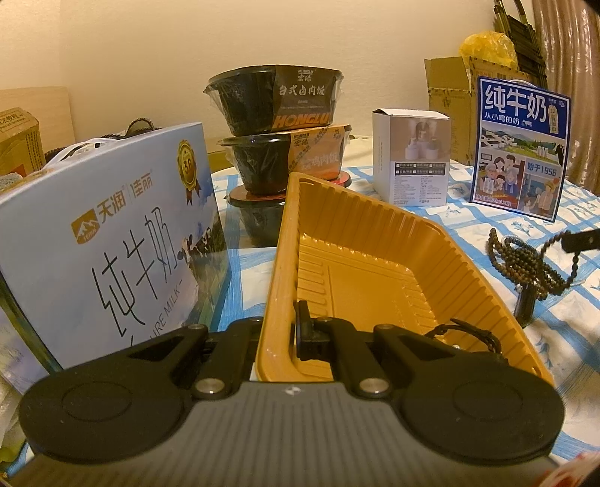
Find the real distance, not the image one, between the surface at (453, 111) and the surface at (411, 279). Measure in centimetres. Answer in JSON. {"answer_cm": 84.6}
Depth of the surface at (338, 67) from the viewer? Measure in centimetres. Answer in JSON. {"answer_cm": 108.4}
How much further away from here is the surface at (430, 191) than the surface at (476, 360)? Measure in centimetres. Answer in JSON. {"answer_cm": 43.9}
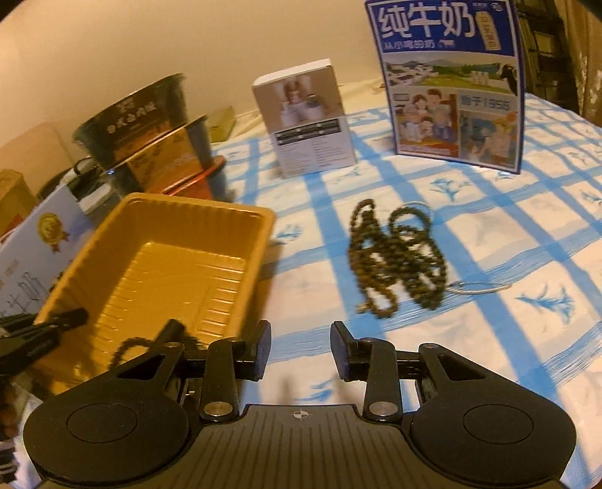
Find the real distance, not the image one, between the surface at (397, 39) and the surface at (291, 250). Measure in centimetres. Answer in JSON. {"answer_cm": 35.2}
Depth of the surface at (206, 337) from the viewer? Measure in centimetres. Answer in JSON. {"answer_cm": 27.0}
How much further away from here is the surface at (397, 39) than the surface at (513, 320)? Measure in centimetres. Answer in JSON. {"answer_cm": 11.8}
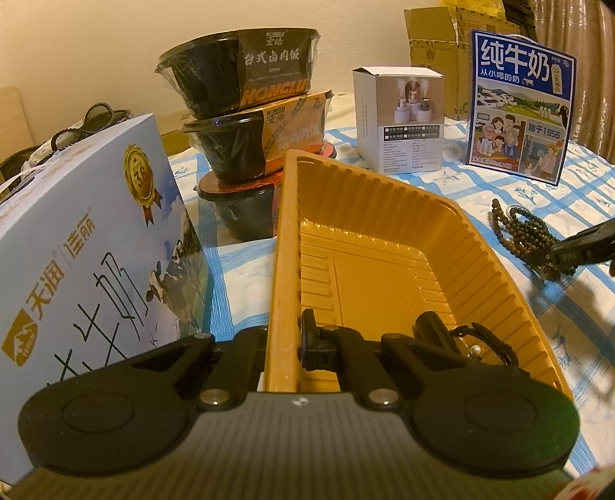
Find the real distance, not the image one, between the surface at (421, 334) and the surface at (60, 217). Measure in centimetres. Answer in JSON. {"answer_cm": 23.8}
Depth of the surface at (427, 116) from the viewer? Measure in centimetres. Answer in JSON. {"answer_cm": 42.2}
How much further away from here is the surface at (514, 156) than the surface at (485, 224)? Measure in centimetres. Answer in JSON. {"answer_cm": 9.6}
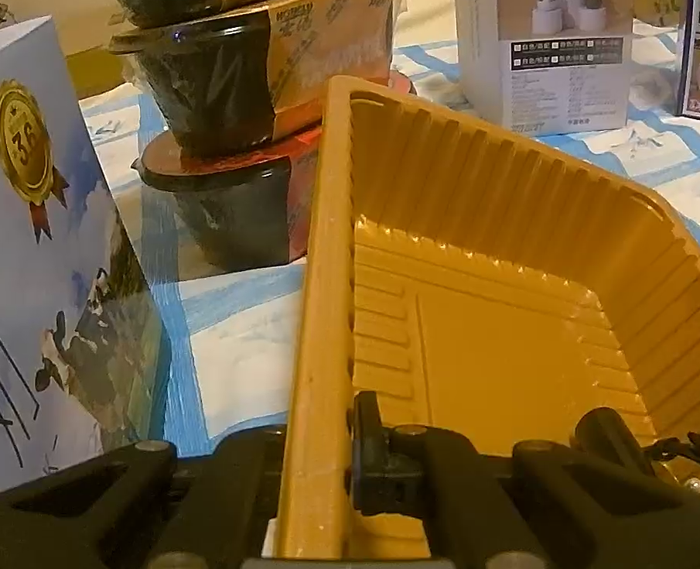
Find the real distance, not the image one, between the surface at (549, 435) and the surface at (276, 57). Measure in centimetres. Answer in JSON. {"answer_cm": 23.6}
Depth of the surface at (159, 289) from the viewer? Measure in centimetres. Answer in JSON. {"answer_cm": 36.1}
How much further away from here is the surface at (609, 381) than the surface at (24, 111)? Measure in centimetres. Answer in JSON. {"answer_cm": 7.7}
